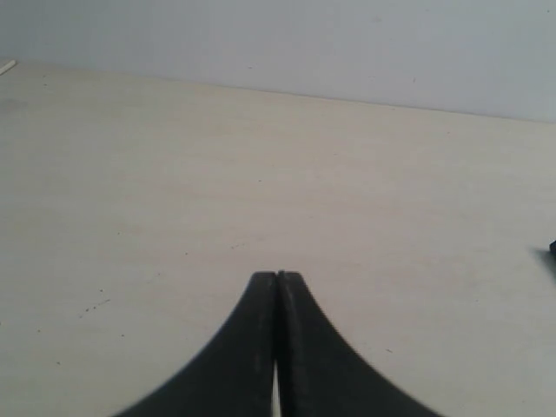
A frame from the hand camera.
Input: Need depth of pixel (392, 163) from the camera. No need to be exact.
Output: 52cm
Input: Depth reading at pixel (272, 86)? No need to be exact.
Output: 66cm
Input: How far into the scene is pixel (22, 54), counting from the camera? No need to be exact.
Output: 65cm
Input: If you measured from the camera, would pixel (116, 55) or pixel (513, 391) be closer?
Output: pixel (513, 391)
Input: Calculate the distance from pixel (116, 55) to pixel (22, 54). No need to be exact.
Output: 15cm
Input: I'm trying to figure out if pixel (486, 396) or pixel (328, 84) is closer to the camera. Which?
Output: pixel (486, 396)
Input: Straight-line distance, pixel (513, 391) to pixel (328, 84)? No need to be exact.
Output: 48cm
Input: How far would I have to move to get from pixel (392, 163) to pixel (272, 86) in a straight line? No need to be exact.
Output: 24cm
